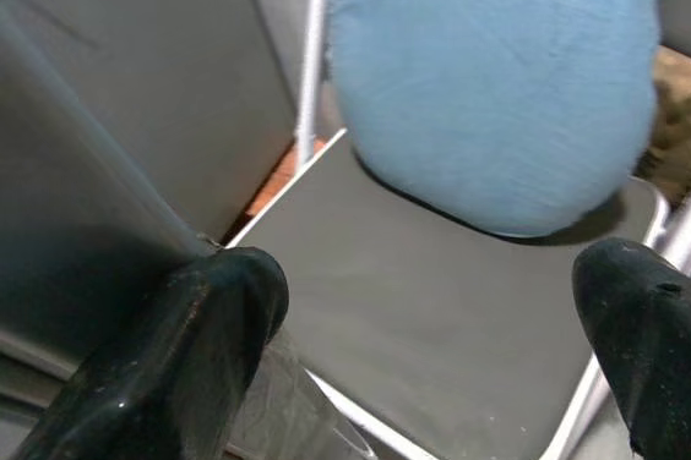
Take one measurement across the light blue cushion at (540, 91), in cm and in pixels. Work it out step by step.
True size ≈ 28.3 cm
Endpoints: (338, 91), (653, 91)
Size in pixels = 653 − 338 = 315 px
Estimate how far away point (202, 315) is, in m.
0.069
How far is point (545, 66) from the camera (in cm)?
35.3
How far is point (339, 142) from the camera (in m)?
0.614
